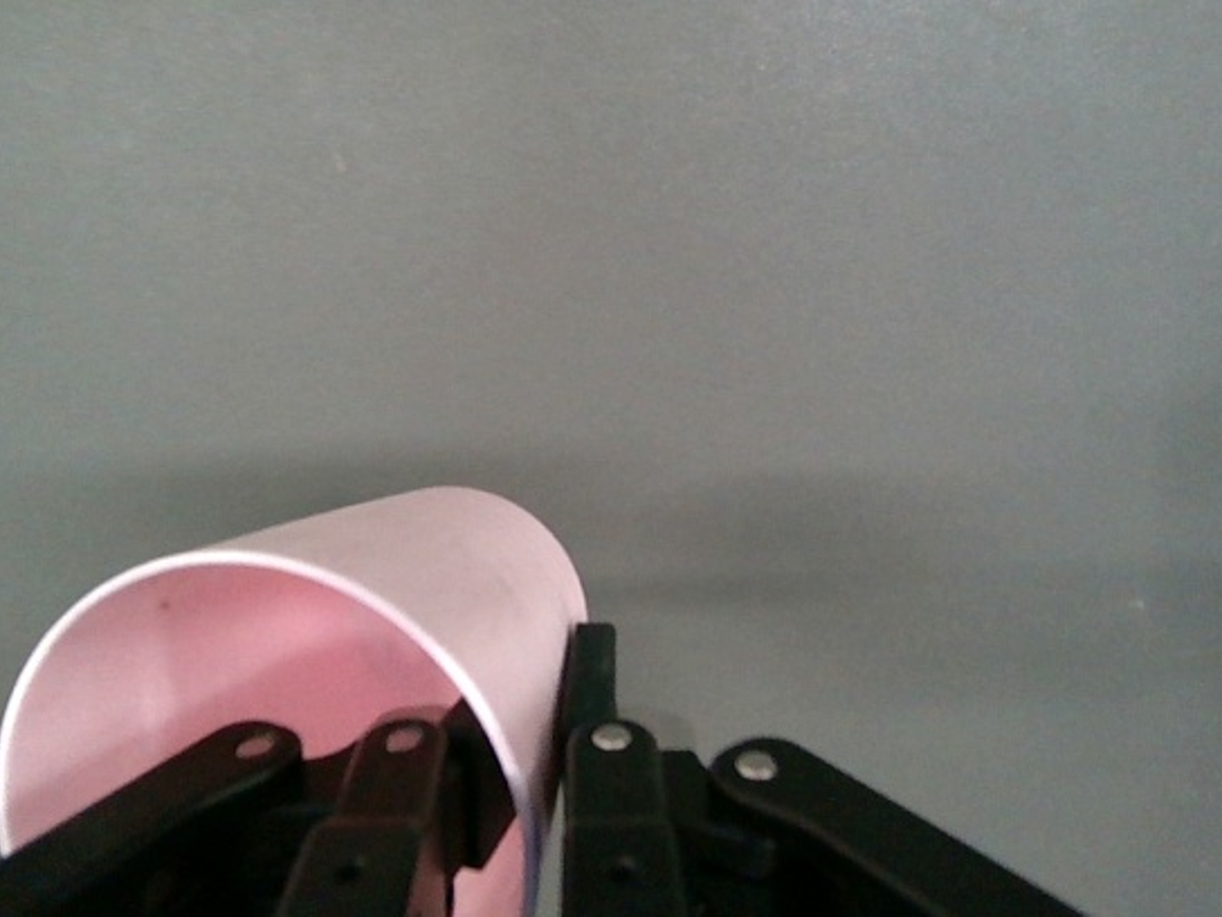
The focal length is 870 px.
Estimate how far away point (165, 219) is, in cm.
29.3
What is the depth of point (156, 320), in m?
0.299
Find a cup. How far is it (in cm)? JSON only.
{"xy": [322, 614], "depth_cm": 19.3}
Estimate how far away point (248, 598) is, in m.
0.175
